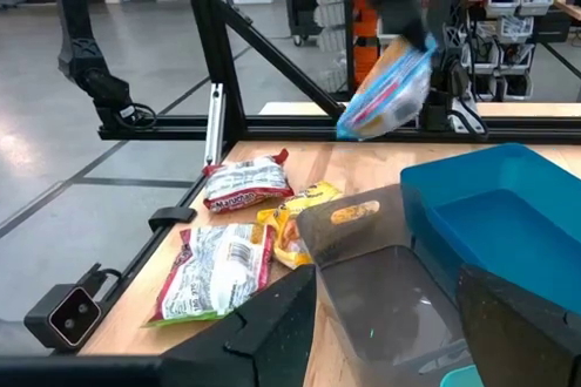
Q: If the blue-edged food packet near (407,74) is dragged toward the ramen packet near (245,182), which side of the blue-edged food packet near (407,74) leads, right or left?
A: left
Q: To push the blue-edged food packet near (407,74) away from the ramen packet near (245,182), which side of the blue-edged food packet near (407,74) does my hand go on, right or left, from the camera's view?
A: left
